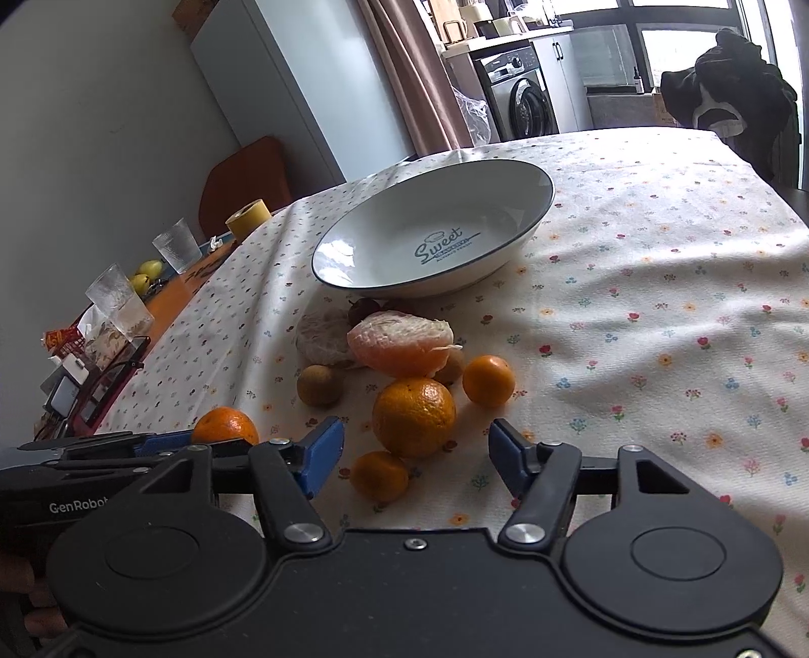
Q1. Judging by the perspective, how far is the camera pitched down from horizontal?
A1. 36°

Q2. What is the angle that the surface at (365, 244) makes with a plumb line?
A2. 56°

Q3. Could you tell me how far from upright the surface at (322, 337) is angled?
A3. 71°

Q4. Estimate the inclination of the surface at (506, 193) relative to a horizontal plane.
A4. 36°

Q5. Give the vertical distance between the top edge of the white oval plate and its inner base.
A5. 3.3 cm

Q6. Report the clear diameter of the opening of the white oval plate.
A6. 19.7 cm

